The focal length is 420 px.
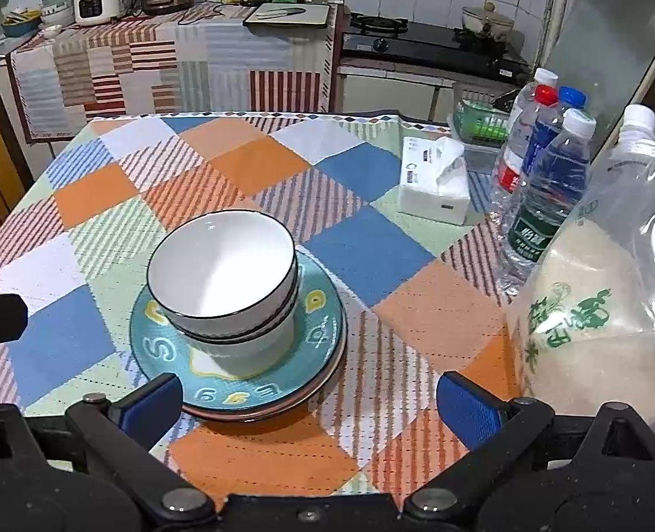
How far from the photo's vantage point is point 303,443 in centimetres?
34.6

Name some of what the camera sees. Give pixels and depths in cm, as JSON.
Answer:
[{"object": "green basket", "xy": [482, 124], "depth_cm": 59.5}, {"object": "tissue box", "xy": [434, 181], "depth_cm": 54.0}, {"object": "checked tablecloth", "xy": [133, 206], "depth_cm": 56.2}]

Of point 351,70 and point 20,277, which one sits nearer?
point 20,277

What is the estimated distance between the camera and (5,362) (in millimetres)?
368

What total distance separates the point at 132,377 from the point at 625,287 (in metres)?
0.448

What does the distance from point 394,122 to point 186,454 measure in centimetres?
64.5

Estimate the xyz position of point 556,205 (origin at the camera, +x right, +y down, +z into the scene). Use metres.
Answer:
(0.230, -0.062, 0.379)

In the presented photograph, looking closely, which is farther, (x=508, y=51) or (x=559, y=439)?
(x=508, y=51)

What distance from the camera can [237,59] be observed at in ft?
4.411

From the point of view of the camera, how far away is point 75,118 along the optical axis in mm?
1483

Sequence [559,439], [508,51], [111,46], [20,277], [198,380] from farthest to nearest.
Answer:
[508,51], [111,46], [20,277], [198,380], [559,439]

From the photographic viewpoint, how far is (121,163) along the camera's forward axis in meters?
0.641

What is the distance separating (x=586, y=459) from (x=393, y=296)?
16.09 inches

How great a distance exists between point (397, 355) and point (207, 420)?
7.69 inches

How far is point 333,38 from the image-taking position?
4.203ft

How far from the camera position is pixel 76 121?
1.492 m

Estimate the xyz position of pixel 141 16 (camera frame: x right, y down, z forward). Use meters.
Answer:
(-0.738, -1.027, 1.387)

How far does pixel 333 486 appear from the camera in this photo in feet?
1.050
